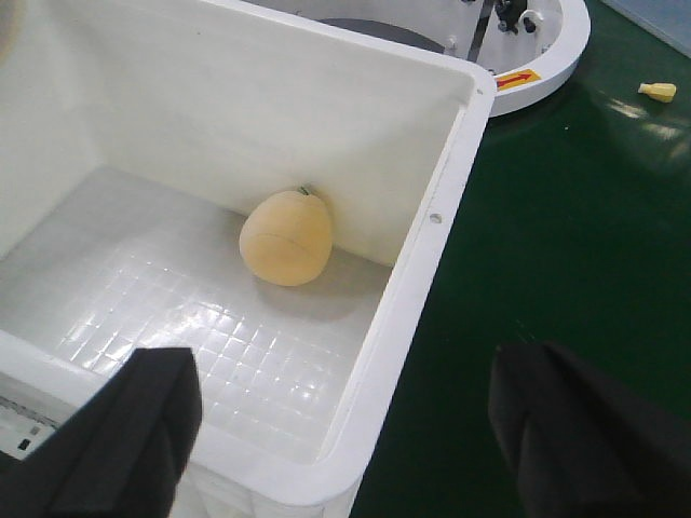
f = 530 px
The image puts the point at (631, 268) at a depth of 52.7 cm.
The distance between the lens and the point at (606, 378) is 9.4 cm.
The actual distance between the point at (57, 228) and the point at (230, 137) is close to 19.4 cm.
From the viewpoint of this photo, the point at (90, 97) is 46.7 cm away.
